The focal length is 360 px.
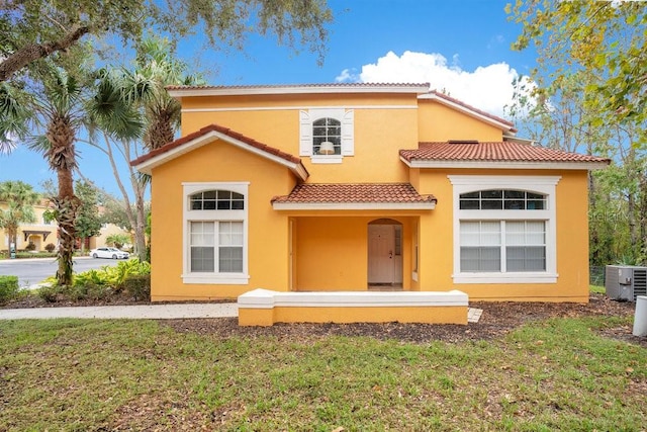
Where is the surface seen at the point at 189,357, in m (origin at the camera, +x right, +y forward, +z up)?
(-2.45, 6.53, -2.58)

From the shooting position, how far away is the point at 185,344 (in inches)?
284

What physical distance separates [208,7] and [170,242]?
277 inches

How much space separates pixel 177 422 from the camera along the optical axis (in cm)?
448

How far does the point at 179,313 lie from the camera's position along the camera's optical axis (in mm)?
10023

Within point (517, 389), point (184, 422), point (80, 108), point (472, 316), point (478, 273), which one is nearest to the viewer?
point (184, 422)

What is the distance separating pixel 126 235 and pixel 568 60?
68143 mm

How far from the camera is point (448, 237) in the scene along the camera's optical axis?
11.5 m

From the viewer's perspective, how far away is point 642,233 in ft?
67.1

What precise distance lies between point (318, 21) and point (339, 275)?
27.4 ft

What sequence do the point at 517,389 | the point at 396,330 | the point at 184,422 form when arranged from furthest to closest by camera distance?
the point at 396,330 > the point at 517,389 > the point at 184,422

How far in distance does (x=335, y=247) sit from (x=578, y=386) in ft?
28.8

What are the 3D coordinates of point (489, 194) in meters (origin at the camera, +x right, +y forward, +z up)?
(5.47, 11.77, 0.70)

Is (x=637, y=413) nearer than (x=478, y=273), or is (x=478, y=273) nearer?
(x=637, y=413)

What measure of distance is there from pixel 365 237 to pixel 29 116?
42.5 feet

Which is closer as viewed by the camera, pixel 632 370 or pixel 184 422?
pixel 184 422

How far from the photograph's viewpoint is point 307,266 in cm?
1345

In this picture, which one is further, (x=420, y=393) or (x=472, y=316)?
(x=472, y=316)

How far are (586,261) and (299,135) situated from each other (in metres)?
10.6

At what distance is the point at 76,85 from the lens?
12953 mm

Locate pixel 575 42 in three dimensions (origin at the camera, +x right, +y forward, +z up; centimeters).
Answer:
(563, 799, 386)

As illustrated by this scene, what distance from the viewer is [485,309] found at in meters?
10.5

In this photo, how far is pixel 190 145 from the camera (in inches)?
447
